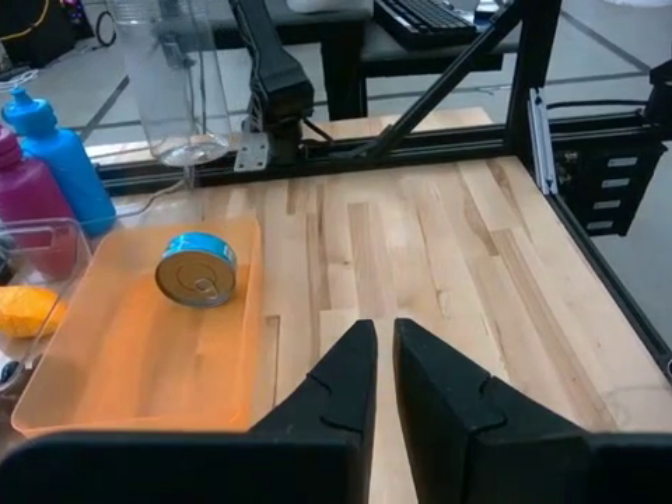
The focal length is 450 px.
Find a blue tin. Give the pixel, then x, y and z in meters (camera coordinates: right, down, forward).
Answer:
(196, 269), at (-0.149, 0.019, 0.489)

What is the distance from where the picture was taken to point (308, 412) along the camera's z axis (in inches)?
2.46

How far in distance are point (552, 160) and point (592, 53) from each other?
3212 mm

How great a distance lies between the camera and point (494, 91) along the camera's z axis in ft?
7.773

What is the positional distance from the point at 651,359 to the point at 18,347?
656mm

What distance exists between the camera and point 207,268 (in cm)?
49.0

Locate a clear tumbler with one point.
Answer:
(172, 77)

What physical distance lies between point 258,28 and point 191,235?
32.1cm

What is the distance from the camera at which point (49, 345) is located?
41.4cm

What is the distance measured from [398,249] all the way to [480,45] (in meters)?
0.297

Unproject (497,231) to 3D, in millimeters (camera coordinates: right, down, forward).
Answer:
(208, -26, 579)

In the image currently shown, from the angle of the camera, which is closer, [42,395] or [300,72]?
[42,395]

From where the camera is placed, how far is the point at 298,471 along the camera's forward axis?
35 millimetres

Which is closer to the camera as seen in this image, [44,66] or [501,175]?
[501,175]

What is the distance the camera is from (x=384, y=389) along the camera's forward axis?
16.72 inches

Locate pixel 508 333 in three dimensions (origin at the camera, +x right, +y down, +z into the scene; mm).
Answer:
(177, 84, 459)

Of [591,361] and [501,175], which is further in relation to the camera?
[501,175]

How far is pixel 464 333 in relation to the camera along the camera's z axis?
46.4 cm

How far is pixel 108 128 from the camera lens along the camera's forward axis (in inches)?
117.59
